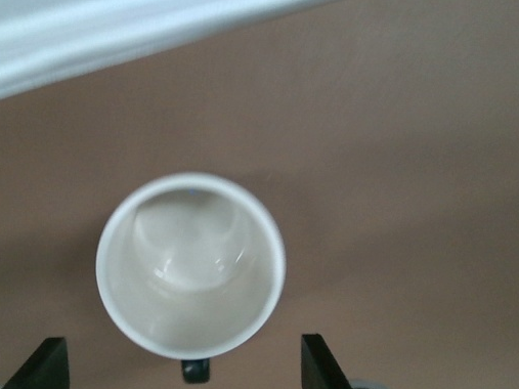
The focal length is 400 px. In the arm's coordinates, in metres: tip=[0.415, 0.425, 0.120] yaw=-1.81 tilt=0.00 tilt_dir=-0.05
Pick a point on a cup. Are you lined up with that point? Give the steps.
Cup: at (190, 257)
Spot straight below the gripper: (195, 265)
Gap right in the picture ~ -0.002 m
Gap up in the picture ~ 0.006 m
Picture right, in the arm's axes = (cos(yaw), sin(yaw)) = (cos(-1.81), sin(-1.81)) = (-0.237, -0.972)
Picture up, in the arm's axes = (-sin(yaw), cos(yaw)) = (0.972, -0.237)
Move = gap right * picture right + gap up * picture up = -0.002 * (-0.237, -0.972) + 0.006 * (0.972, -0.237) = (0.006, 0.001) m
Target = tip + move = (0.415, 0.425) + (0.006, 0.001) = (0.421, 0.426) m
Distance to move = sqrt(0.006**2 + 0.001**2) = 0.006 m
Lined up (within 0.02 m)? 0.006 < 0.02, so yes
